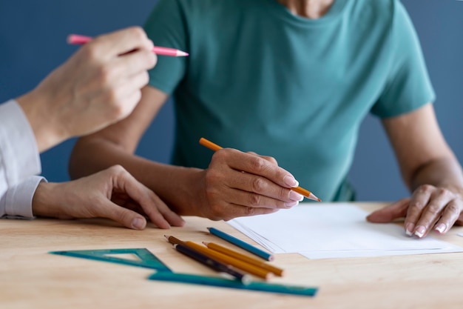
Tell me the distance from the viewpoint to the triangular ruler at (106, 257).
approx. 1023 millimeters
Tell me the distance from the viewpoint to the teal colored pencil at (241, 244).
approx. 1090 millimeters
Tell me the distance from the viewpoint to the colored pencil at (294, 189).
approx. 1126 millimeters
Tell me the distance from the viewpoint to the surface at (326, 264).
approx. 1044 millimeters
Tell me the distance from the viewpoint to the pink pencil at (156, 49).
approx. 1018 millimeters
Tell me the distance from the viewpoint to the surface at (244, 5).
approx. 1591 millimeters
